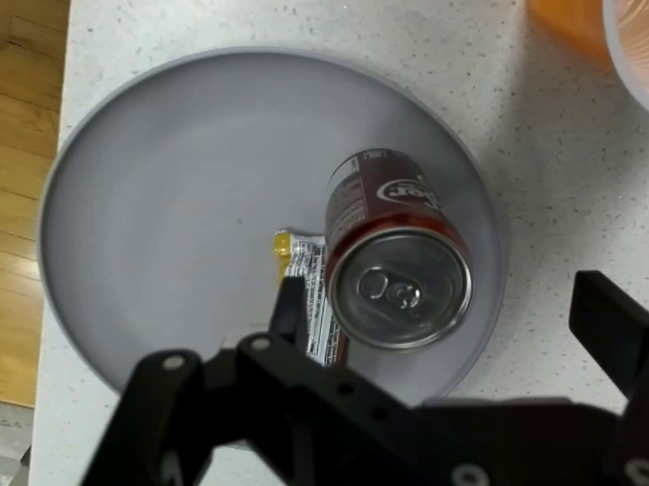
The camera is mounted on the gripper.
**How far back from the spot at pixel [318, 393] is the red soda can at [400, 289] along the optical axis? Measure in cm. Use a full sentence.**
In this image, the red soda can at [400, 289] is behind the spot at pixel [318, 393] by roughly 8.8 centimetres.

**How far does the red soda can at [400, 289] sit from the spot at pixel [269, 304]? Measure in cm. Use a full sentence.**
Between the spot at pixel [269, 304] and the red soda can at [400, 289], the distance is 14.7 centimetres.

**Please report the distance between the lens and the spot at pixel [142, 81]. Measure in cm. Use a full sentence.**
Along the camera's viewing axis, the spot at pixel [142, 81] is 23.6 centimetres out.

